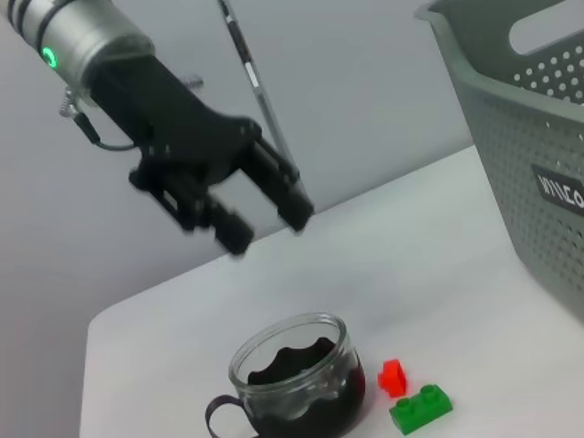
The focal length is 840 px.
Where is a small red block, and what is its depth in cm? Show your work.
Position in the image: (392, 381)
Edge pixels: (392, 360), (392, 396)
Size in the image = 396 - 360 = 36 px
Actual size ≈ 2.1 cm
Distance = focal length × actual size / size in the image = 840 × 2.1 / 36 = 49.0 cm
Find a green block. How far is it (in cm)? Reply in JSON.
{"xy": [411, 413], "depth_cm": 47.4}
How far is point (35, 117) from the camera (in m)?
0.81
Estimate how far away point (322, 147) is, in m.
0.86
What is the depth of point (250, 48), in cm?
82.9
